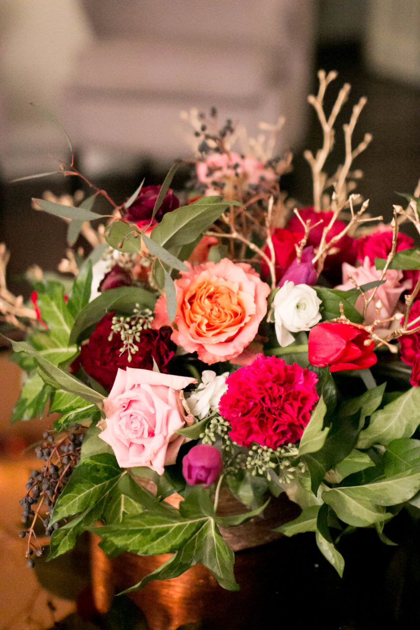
**From the viewpoint of this shot, is the dark burgundy rose at (111, 358) under 27 cm away?**
No

**From the viewpoint of this shot, is the green leaf at (202, 554) under 100 cm away?**
Yes

**From the viewpoint of this shot, is the magenta carnation at (269, 402) under 38 cm away?**
No

**From the viewpoint of this shot, is the surface at (232, 329) under 110 cm away?**
Yes

**From the viewpoint of this shot, is the surface at (413, 421) under 30 cm away?**
No

